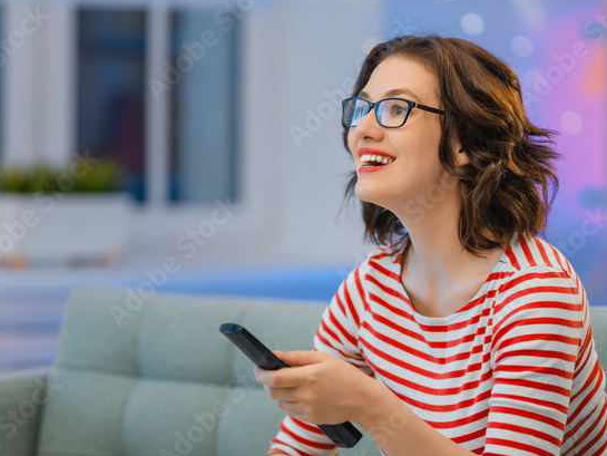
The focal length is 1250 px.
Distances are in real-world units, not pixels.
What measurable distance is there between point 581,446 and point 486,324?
0.62 feet

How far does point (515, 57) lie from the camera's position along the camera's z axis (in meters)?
3.45

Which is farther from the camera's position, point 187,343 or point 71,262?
point 71,262

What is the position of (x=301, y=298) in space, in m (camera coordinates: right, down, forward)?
(-0.01, 0.21, 3.81)

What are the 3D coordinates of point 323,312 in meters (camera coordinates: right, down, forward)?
(0.03, 0.13, 1.91)

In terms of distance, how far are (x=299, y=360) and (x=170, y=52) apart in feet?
9.85

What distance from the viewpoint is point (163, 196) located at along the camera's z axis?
14.0ft

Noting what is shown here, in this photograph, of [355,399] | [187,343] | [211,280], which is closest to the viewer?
[355,399]

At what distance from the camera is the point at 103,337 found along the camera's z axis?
7.07ft

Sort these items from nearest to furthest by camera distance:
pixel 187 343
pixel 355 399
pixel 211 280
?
pixel 355 399 → pixel 187 343 → pixel 211 280

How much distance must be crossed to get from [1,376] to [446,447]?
1.06 m

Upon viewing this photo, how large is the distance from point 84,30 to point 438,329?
2.87 metres

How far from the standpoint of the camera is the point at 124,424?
210cm

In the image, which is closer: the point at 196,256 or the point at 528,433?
the point at 528,433

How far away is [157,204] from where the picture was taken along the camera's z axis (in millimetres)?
4247

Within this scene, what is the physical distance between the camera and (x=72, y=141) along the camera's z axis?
4140 mm

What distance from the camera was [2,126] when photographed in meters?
4.06

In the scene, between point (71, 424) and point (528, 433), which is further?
point (71, 424)

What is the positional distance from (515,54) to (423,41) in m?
1.92

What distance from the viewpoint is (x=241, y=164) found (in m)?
4.35

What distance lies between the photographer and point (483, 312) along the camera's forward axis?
150cm

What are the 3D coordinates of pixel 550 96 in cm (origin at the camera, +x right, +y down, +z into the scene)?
(65, -35, 334)

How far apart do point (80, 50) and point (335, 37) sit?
33.2 inches
